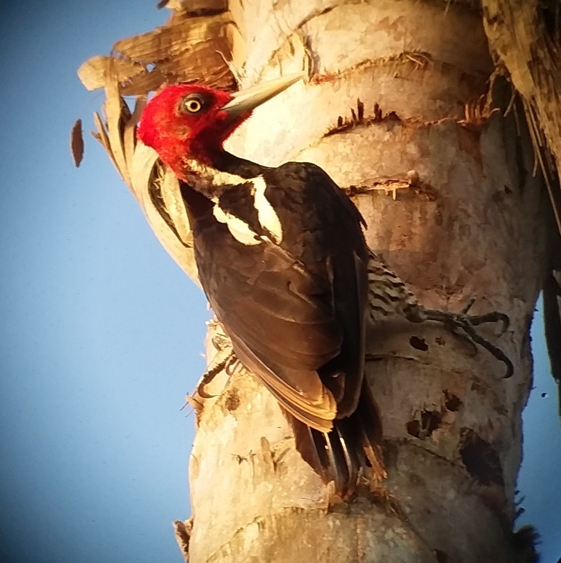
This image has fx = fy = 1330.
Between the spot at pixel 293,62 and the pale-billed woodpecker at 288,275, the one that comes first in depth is the pale-billed woodpecker at 288,275.
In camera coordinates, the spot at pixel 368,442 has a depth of 78 cm.
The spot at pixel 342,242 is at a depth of 86 cm.
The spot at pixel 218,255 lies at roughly 90 cm from the camera.
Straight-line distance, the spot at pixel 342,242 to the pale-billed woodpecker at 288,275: 5 cm.
